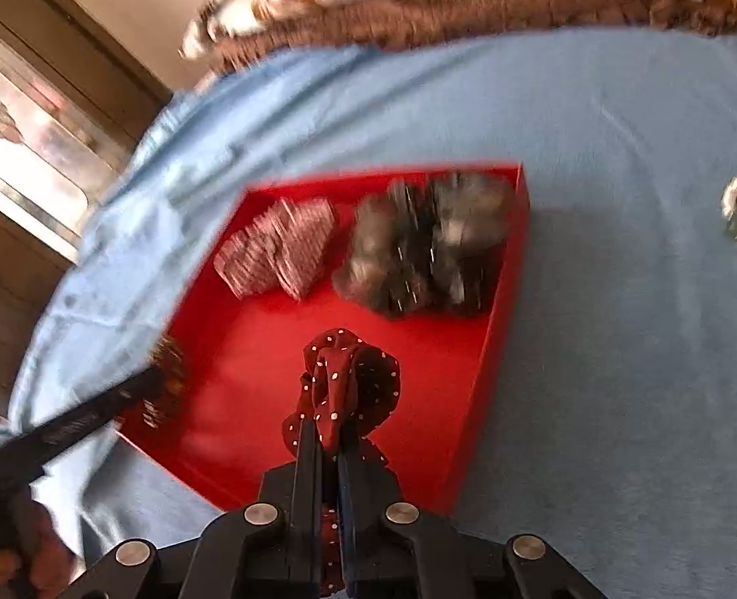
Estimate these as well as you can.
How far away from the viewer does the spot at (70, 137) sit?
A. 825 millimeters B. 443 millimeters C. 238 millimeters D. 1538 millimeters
A
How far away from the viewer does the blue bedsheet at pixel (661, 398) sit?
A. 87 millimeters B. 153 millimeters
B
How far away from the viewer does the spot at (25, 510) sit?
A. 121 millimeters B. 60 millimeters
A
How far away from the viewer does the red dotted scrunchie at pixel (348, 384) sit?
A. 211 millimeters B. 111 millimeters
B
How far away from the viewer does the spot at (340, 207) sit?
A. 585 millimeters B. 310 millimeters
B
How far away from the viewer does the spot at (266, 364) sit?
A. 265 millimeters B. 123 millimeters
A
